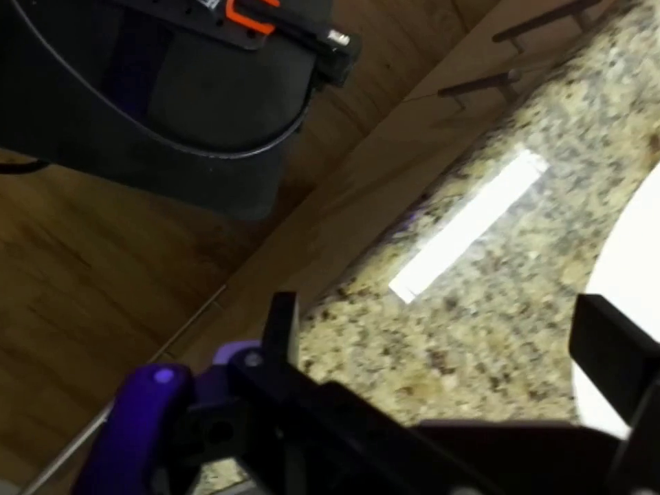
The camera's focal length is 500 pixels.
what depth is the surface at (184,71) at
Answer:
42.5 cm
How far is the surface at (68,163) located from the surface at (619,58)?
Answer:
42.6 cm
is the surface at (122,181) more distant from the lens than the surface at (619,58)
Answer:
yes
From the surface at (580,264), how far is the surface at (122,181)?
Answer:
37.2 cm
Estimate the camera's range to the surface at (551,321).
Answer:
38.7 cm
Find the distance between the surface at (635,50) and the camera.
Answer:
34.3 cm
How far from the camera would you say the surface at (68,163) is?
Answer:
42.2 cm
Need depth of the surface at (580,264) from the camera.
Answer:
37.8 cm
